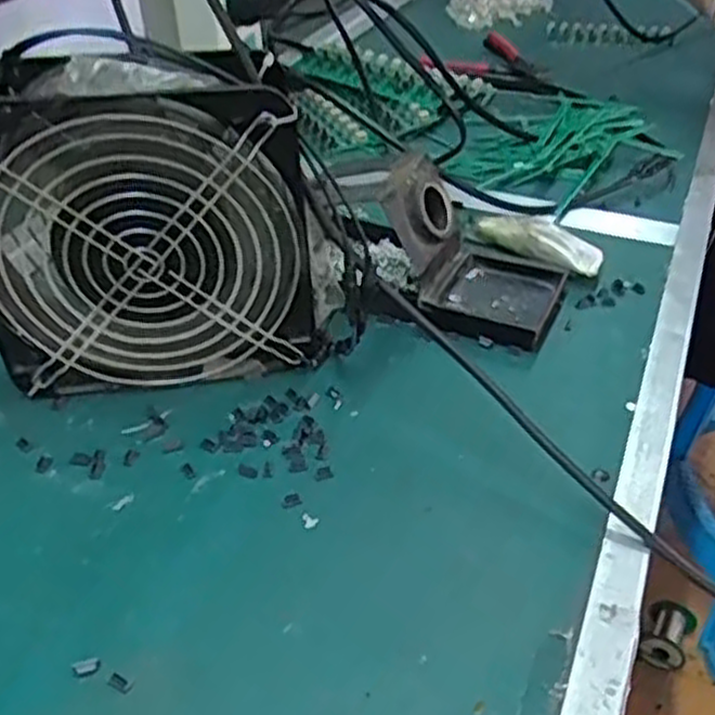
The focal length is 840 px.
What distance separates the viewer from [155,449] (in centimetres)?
41.4

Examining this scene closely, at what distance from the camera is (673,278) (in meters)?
0.512

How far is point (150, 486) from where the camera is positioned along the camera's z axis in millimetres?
394

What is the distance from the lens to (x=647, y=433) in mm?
401

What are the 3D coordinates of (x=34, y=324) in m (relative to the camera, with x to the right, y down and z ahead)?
(-0.151, -0.015, 0.420)

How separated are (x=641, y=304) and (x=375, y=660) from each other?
0.283 metres

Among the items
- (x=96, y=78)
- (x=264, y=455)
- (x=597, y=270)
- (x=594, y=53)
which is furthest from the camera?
(x=594, y=53)

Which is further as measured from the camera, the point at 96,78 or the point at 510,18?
the point at 510,18

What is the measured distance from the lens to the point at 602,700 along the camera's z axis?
29.1 centimetres

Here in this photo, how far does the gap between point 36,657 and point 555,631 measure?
19.6 centimetres

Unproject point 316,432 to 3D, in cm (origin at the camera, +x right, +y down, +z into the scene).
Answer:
(-1.9, 3.7, 41.5)

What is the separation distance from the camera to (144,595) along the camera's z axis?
34.4 centimetres

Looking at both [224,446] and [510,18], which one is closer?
[224,446]

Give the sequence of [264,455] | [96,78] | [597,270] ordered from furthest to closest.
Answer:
[597,270] > [264,455] > [96,78]

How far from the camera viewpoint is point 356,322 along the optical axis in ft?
1.373

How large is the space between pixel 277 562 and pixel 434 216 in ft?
0.719

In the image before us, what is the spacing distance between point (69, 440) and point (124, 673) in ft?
0.461

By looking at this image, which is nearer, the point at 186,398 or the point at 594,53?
the point at 186,398

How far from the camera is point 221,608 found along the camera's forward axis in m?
0.337

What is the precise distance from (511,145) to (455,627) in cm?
44.0

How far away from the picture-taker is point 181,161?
38.0cm

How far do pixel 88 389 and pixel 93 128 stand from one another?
14.0cm

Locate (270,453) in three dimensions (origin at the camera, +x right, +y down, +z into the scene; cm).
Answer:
(-4.1, 4.6, 40.7)
